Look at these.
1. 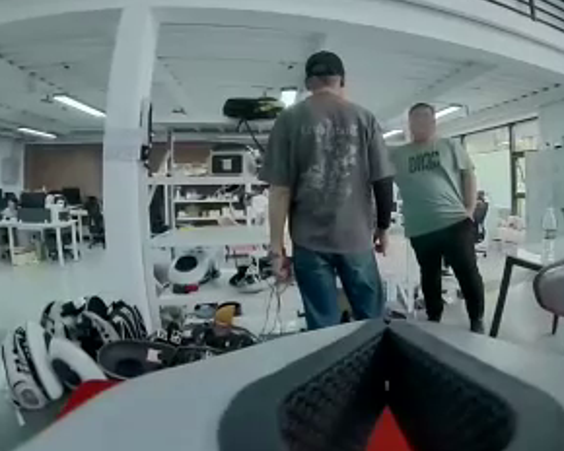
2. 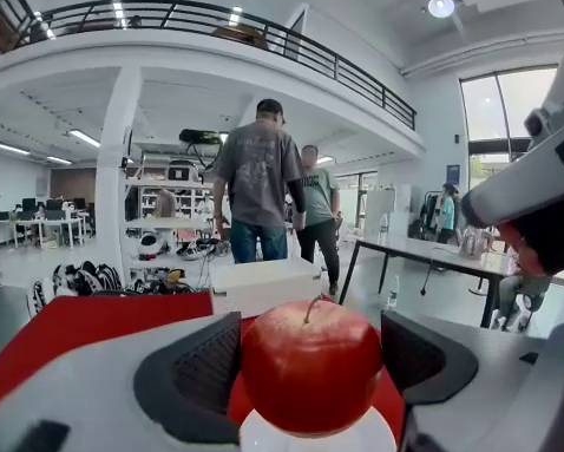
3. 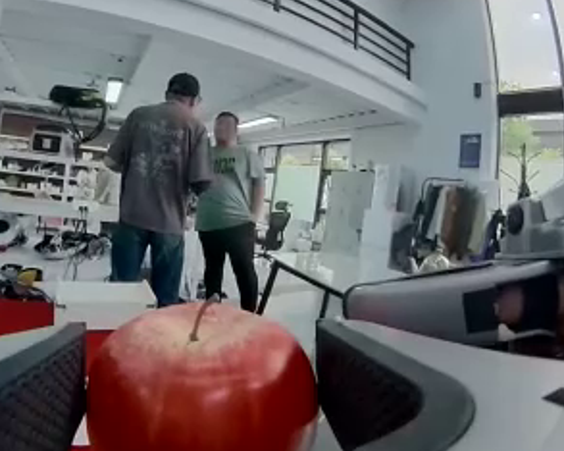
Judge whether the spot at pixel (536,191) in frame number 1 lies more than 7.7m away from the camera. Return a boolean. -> false
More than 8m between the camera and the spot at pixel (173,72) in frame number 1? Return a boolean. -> false
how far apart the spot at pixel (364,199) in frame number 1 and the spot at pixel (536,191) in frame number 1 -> approximately 4.02m
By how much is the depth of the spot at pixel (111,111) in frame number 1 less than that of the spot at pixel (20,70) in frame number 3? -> 0.92m
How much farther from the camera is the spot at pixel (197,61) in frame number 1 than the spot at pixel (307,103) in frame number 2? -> 1.24m
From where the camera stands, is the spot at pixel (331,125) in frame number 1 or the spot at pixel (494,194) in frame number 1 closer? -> the spot at pixel (331,125) in frame number 1
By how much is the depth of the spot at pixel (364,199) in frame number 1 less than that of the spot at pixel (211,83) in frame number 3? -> 2.51m
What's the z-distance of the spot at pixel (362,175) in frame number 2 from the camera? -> approximately 5.36m
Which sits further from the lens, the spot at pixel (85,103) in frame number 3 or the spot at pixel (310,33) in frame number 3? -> the spot at pixel (310,33) in frame number 3
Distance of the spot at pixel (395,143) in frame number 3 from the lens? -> approximately 4.55m
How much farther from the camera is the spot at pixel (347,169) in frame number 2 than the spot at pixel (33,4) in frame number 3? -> 4.12m
